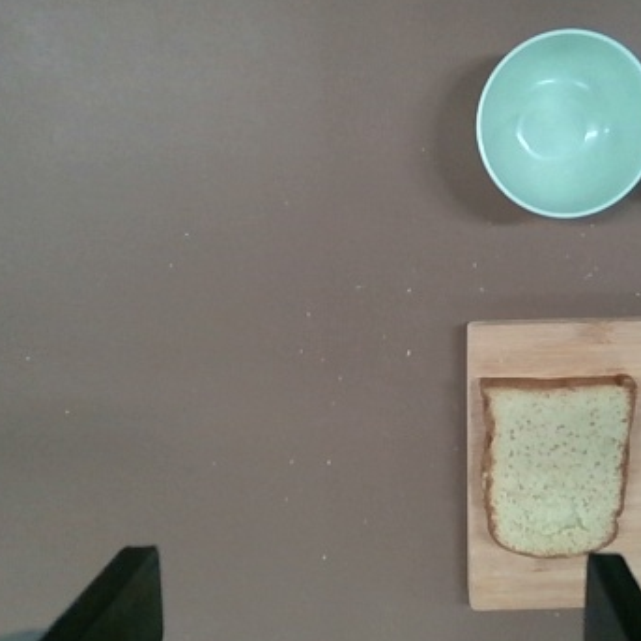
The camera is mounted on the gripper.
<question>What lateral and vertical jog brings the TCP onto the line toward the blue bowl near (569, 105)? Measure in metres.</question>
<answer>0.113 meters right and 0.159 meters up to line up with the blue bowl near (569, 105).</answer>
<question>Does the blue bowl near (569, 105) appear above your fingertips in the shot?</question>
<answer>Yes.</answer>
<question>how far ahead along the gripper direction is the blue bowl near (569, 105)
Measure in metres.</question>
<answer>The blue bowl near (569, 105) is 0.360 meters ahead.</answer>
